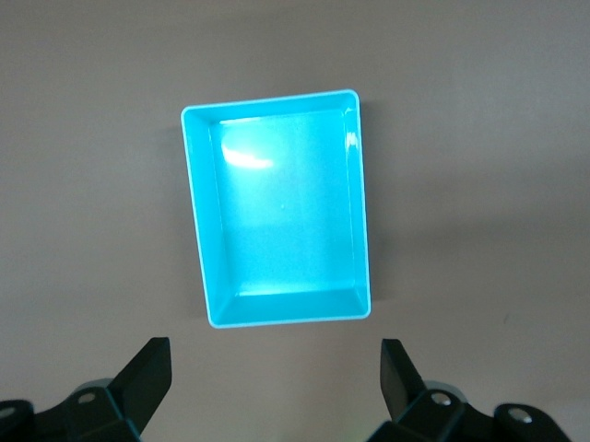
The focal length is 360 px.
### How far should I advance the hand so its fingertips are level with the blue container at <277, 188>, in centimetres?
44

